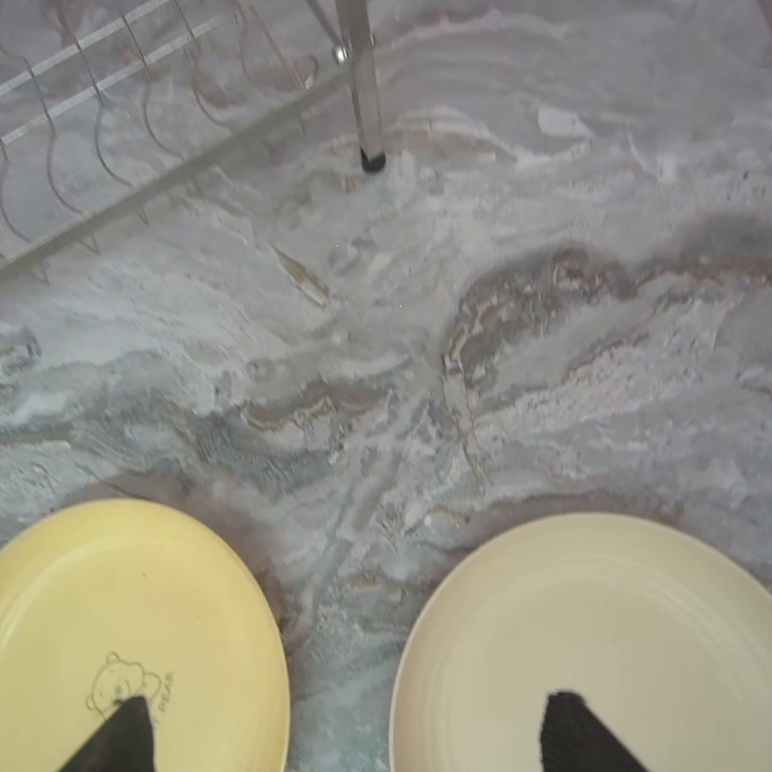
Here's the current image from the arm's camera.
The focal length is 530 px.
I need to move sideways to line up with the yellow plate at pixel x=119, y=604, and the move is 5.0 inches to the left.
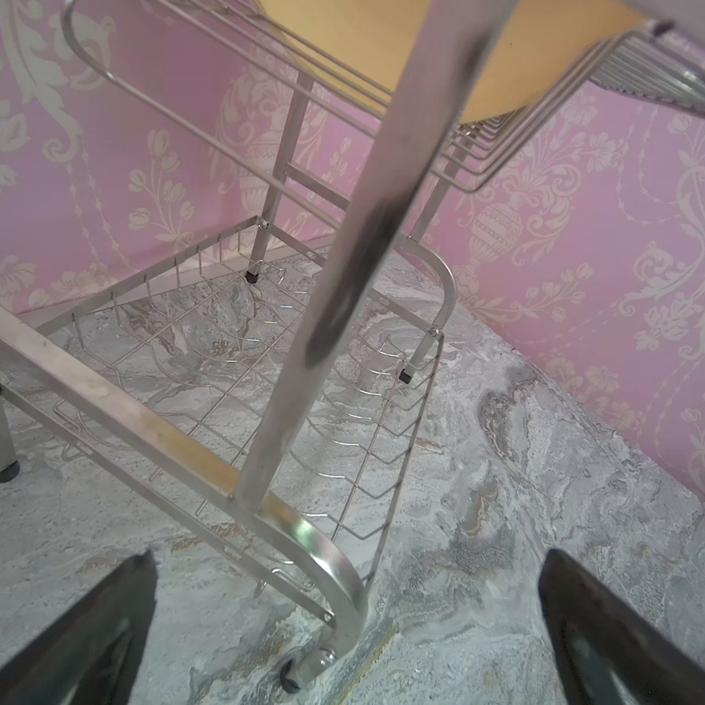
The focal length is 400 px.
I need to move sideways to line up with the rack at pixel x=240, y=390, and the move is 4.0 inches to the left.
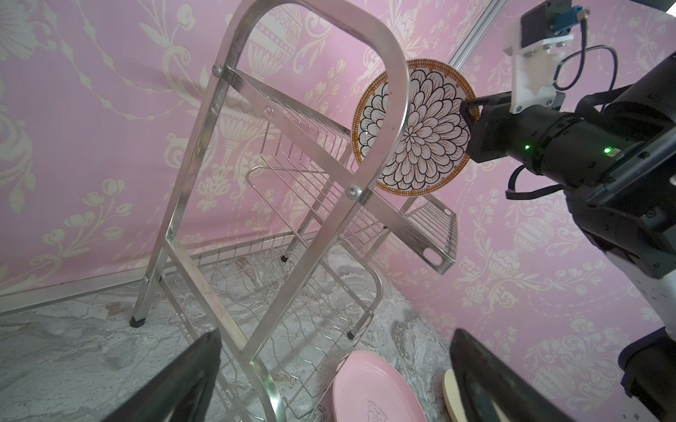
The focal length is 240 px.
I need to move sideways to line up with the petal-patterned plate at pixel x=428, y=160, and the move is 6.5 inches to the right.
